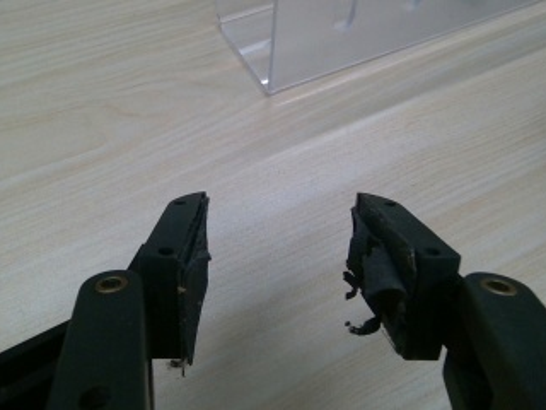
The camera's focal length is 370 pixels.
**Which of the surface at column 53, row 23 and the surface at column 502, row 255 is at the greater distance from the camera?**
the surface at column 53, row 23

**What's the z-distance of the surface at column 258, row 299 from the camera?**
~140 millimeters

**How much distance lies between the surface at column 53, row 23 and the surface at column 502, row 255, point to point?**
~265 millimeters

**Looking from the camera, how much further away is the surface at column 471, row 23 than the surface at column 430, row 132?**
~40 millimeters

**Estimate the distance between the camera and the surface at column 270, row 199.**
~162 millimeters

